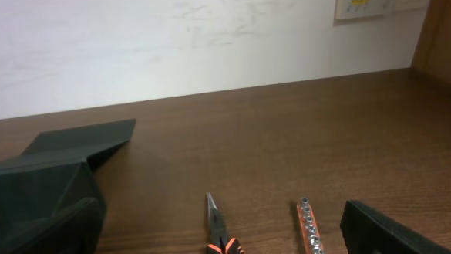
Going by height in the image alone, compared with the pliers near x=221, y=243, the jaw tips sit higher.
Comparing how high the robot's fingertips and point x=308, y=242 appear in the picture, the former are higher.
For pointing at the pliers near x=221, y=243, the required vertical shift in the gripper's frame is down.
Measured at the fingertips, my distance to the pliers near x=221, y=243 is 0.199 m.
